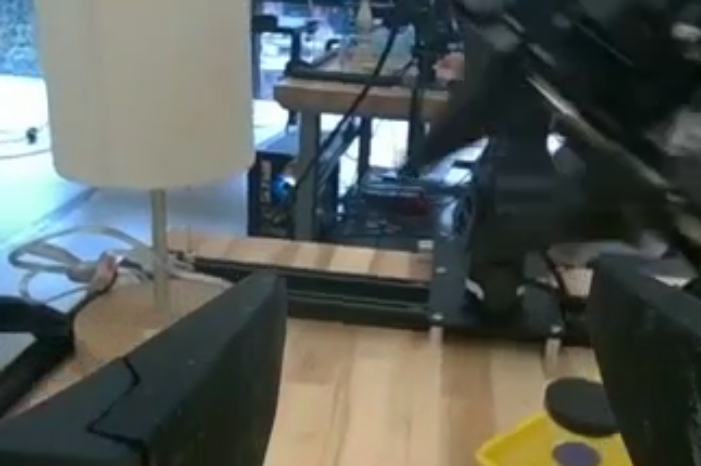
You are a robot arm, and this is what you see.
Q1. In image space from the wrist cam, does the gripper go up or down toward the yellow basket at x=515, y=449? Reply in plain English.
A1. Should be down.

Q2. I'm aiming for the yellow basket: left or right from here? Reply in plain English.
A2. Right, no doubt.

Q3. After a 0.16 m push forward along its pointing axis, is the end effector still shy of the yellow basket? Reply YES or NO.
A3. YES

